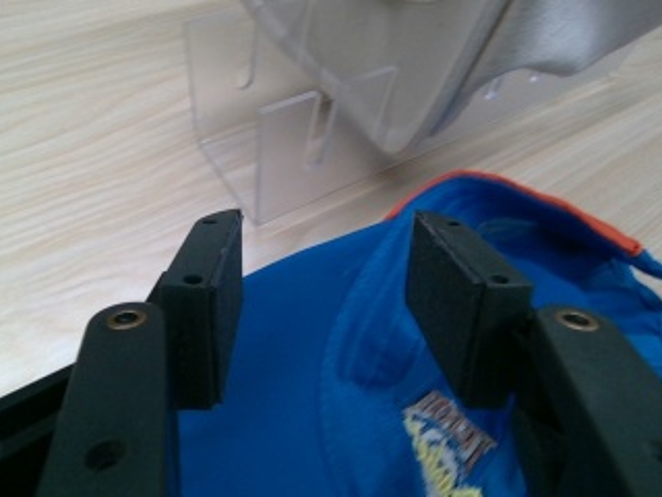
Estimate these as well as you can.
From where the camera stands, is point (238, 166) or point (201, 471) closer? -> point (201, 471)
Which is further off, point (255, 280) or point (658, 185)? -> point (658, 185)
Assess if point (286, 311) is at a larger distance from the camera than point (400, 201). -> no
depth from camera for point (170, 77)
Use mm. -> around 269 mm
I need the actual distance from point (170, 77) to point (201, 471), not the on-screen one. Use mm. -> around 226 mm
